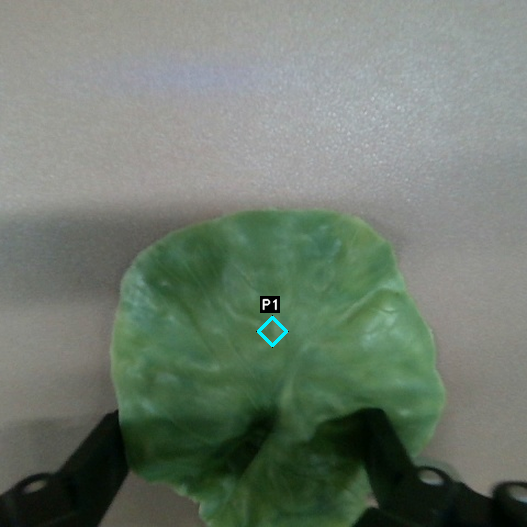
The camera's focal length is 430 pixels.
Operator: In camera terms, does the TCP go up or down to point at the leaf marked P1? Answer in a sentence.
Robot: To face the leaf marked P1 head-on, the arm should shift in its camera frame up.
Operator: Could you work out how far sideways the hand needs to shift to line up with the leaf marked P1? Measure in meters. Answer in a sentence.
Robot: The arm's lateral step to align the jaws with the leaf marked P1 is 0.010 m to the right.
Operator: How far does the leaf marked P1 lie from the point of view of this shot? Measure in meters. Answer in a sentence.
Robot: The picture puts the leaf marked P1 at a depth of 0.119 m.
